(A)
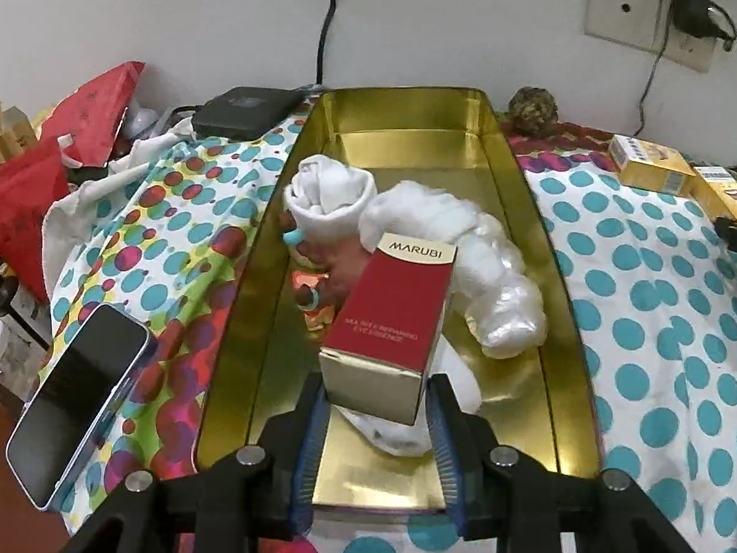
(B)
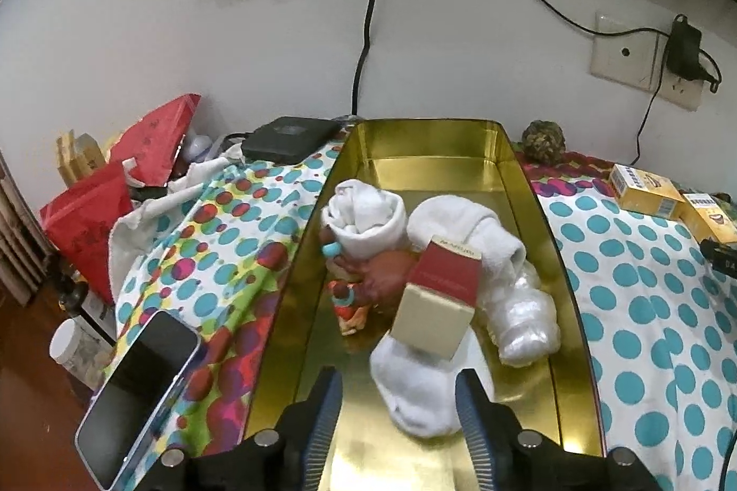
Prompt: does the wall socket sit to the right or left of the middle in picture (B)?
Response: Right.

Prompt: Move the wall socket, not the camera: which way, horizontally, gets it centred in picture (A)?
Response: Left.

